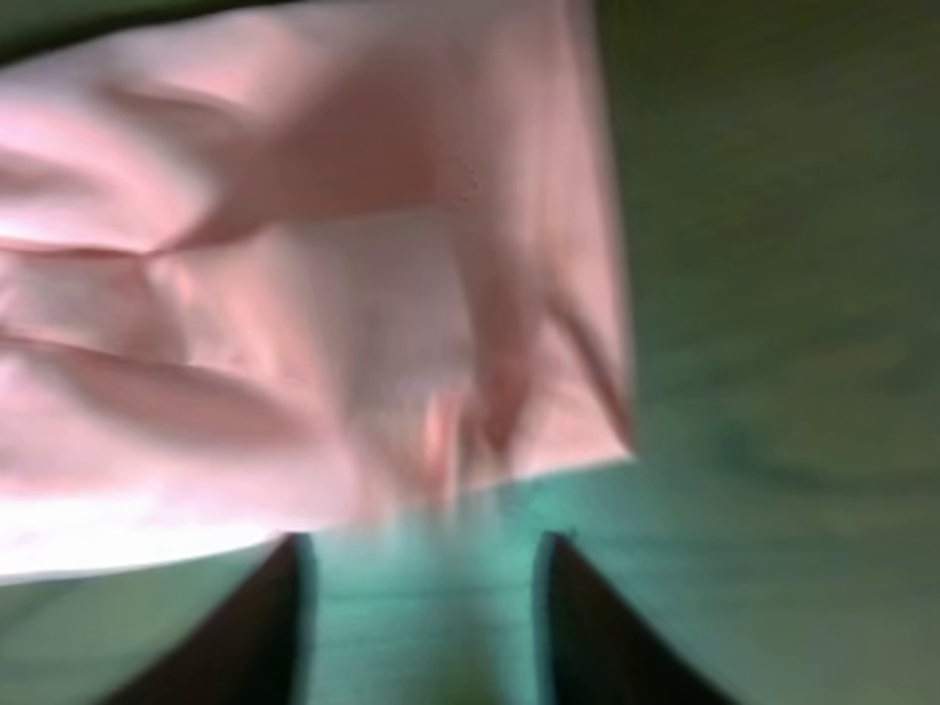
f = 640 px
Operator: need to line up on the pink cloth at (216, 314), how much each way
(in millimetres)
Robot: Move 64 millimetres left and 1 millimetre up.
Operator: How far should the end effector advance along its axis to be level with the pink cloth? (in millimetres)
Robot: Approximately 107 millimetres.
